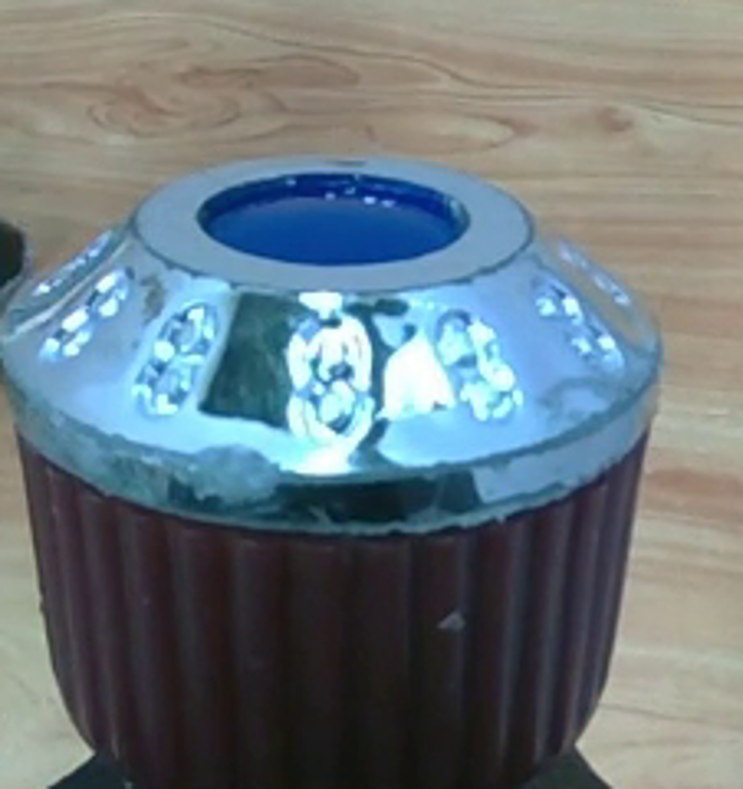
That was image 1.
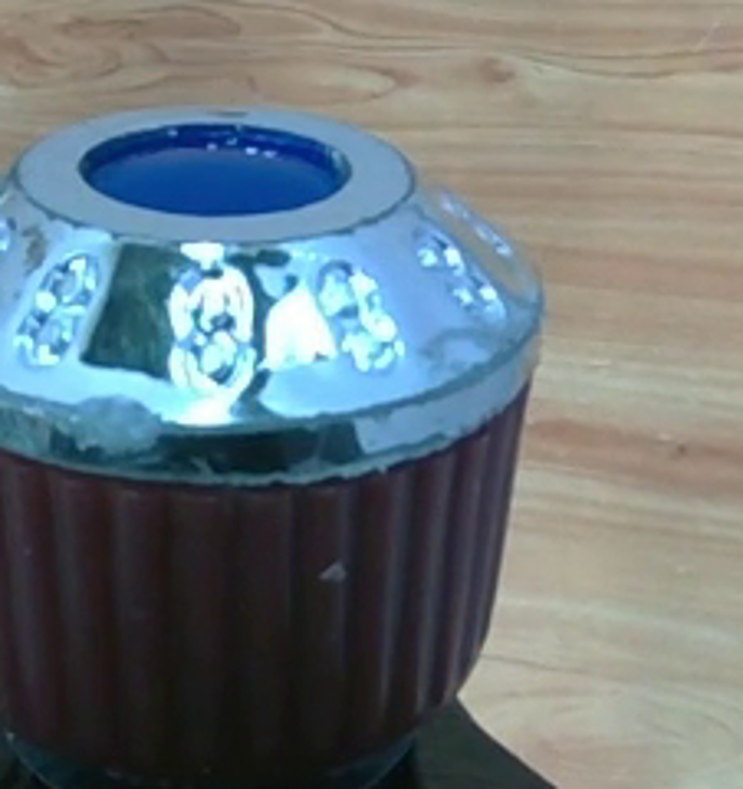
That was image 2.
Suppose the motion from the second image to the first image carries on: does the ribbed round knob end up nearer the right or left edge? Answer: Right.
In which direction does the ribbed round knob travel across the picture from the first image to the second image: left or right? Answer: Left.
